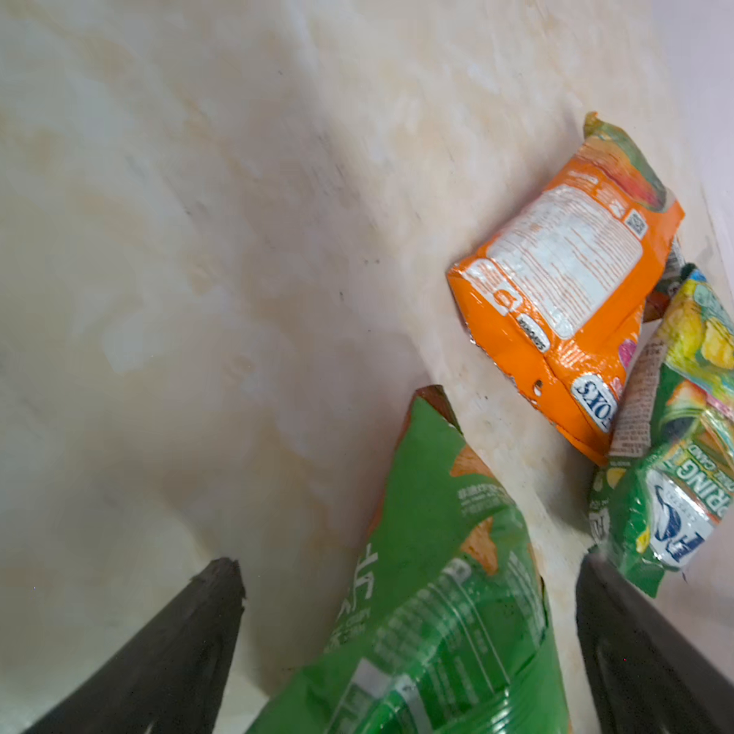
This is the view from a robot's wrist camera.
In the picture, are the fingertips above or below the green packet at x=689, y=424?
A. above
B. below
B.

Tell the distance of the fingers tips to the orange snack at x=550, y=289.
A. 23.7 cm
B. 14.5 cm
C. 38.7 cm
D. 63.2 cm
B.

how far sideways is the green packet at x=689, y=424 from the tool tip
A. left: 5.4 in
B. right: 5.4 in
B.

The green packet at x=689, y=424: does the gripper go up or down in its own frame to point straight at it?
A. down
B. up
A.

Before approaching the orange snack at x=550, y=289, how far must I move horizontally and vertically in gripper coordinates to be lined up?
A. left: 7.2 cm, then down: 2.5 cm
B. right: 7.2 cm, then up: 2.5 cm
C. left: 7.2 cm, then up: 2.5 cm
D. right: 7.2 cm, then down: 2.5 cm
B.

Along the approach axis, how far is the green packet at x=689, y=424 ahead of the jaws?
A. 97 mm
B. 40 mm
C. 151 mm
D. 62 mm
A.

